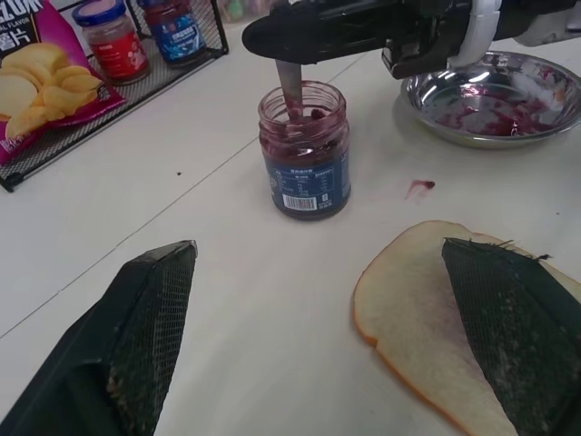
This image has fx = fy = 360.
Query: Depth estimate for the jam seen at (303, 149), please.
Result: It's roughly 0.207 m from the lens.
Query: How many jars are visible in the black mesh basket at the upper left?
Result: Two jars
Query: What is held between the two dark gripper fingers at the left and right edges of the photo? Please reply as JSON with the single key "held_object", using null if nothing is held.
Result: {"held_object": null}
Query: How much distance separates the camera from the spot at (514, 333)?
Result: Its depth is about 0.069 m.
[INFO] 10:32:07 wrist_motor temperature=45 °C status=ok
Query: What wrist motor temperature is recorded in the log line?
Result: 45 °C
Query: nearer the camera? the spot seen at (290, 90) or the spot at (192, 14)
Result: The spot seen at (290, 90), by the look of it.
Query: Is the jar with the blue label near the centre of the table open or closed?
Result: The jar is open.
